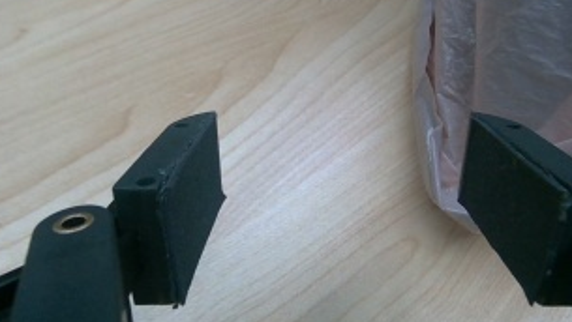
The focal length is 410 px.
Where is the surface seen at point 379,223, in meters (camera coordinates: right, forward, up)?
(0.038, 0.162, -0.025)

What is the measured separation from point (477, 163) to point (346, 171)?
0.086 meters

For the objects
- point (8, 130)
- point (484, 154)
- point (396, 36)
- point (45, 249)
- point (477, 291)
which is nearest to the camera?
point (45, 249)

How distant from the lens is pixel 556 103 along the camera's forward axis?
0.123 meters

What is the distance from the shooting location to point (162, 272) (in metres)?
0.076

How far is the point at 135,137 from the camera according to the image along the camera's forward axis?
0.186 m

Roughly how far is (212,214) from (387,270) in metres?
0.079

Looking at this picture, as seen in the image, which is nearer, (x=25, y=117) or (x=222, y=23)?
(x=25, y=117)

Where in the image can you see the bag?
[569, 15]

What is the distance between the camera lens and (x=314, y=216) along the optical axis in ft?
0.536

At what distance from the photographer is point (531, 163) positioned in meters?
0.076

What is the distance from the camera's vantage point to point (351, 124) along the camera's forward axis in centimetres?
19.5

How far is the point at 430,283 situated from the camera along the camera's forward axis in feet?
0.482

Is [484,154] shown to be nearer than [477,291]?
Yes

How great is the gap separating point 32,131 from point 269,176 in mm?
108

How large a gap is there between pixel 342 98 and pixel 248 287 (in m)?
0.106

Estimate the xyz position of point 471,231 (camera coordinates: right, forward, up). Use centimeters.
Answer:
(7.4, 15.9, -2.8)

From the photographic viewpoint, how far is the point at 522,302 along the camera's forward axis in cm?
14.3
